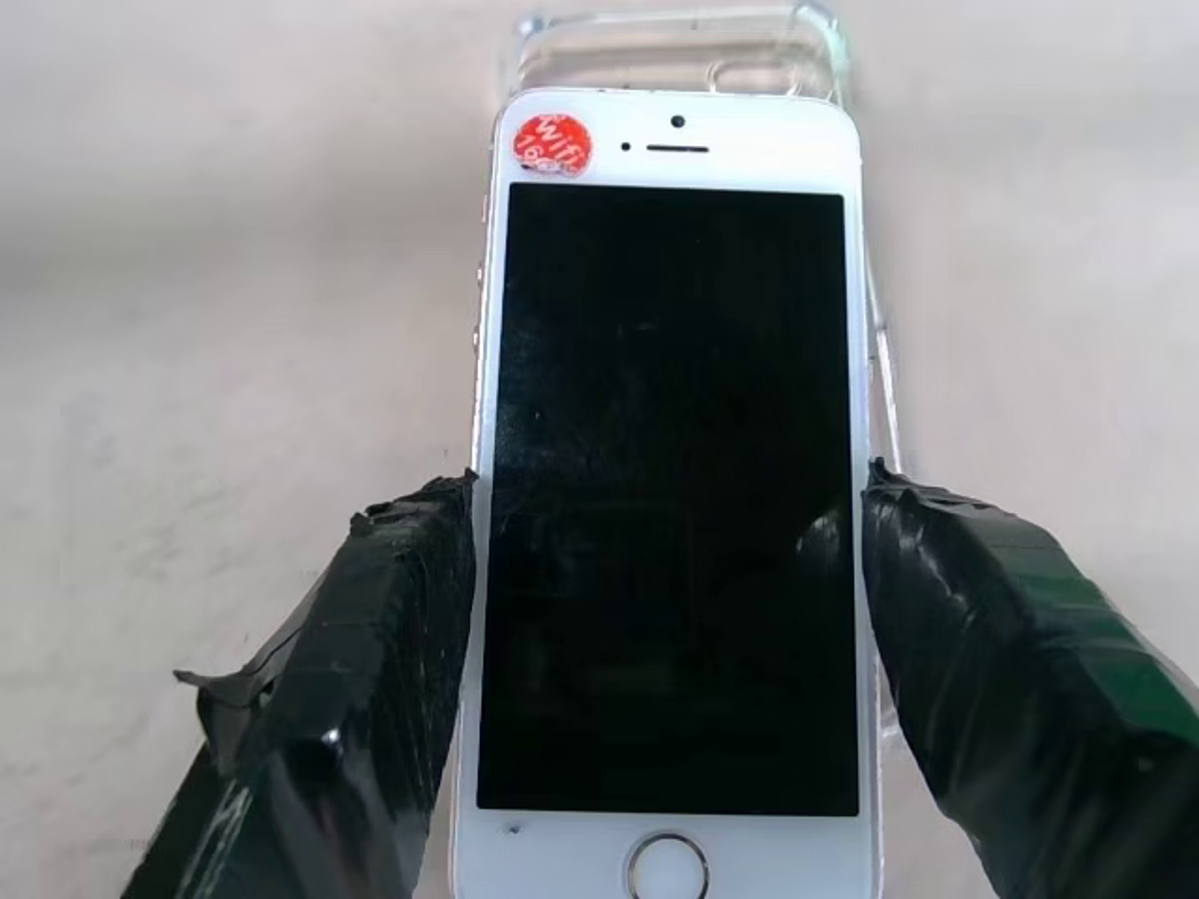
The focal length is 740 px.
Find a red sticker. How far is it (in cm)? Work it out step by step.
Position in the image: (551, 143)
Edges: (512, 145), (592, 145)
Size in pixels = 592 - 512 = 80 px
True size ≈ 1.2 cm
Distance from the camera = focal length * true size / size in pixels = 740 * 1.2 / 80 = 11.1 cm
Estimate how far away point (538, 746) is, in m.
0.095
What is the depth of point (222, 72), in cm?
12.1
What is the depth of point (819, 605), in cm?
9.7
